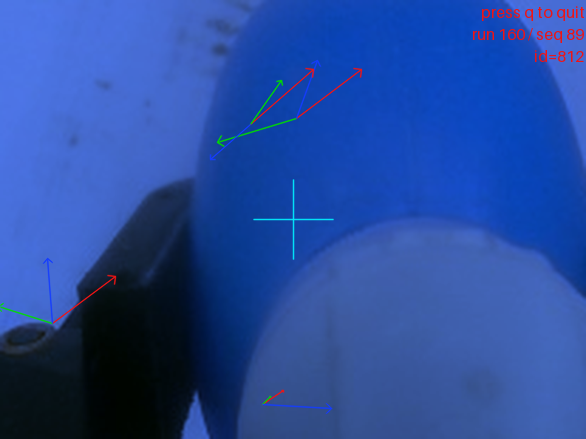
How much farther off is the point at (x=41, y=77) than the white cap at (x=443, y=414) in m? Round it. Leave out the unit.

0.25

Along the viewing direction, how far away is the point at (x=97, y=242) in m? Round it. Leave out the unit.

0.31

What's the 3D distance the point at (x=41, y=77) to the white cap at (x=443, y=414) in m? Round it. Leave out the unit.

0.30

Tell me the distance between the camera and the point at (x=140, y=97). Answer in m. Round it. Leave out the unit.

0.30

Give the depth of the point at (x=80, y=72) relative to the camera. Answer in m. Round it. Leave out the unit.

0.30

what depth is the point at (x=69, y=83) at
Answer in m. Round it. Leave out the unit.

0.30

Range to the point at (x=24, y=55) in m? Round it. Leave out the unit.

0.30

